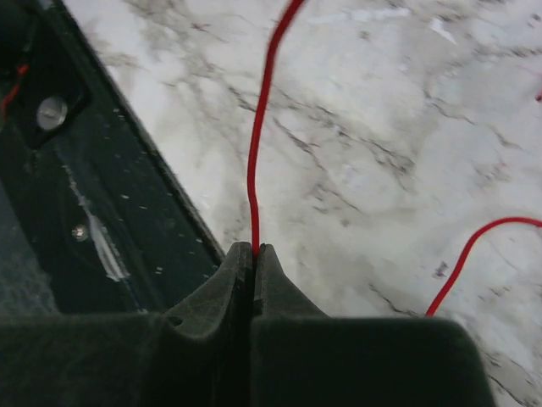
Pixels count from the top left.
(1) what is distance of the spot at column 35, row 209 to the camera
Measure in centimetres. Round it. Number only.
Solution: 29
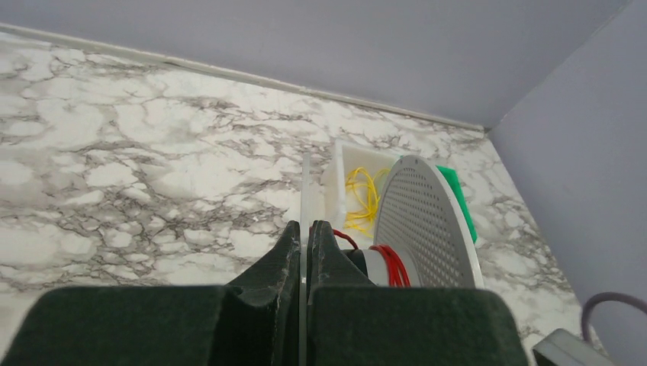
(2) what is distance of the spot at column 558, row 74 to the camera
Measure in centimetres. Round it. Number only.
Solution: 78
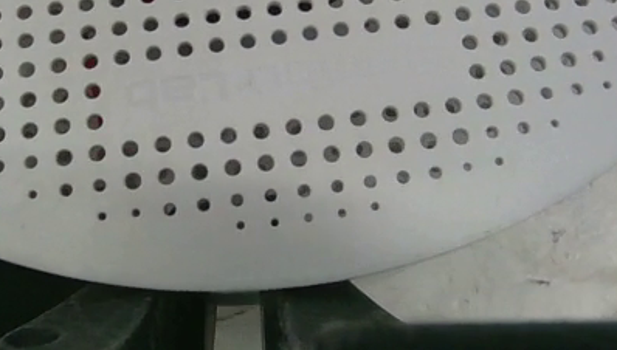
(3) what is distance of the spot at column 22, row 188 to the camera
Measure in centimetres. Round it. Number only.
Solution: 9
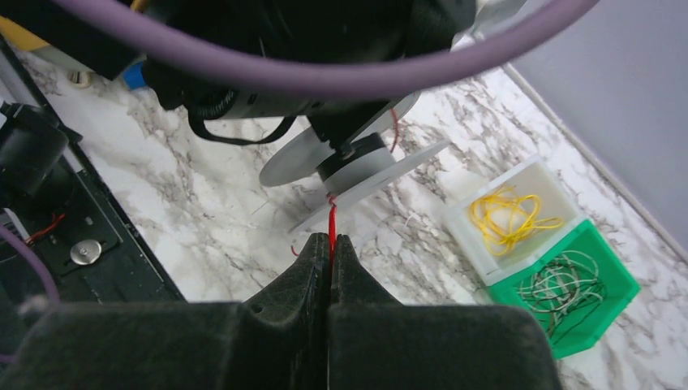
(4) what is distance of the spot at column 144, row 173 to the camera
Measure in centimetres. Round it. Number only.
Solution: 45
